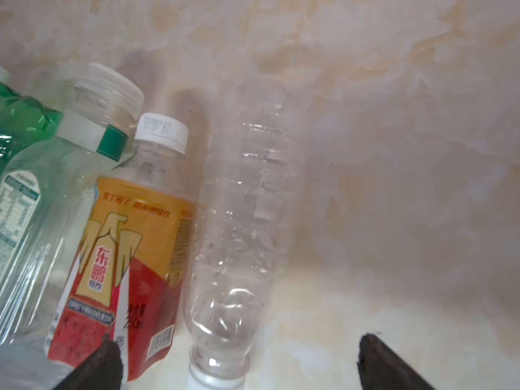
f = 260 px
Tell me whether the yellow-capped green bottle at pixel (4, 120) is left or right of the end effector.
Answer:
Left.
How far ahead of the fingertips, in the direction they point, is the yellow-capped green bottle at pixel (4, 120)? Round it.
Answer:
About 12 cm.
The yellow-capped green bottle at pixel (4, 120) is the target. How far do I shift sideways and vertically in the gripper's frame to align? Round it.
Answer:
15 cm to the left and 5 cm up.
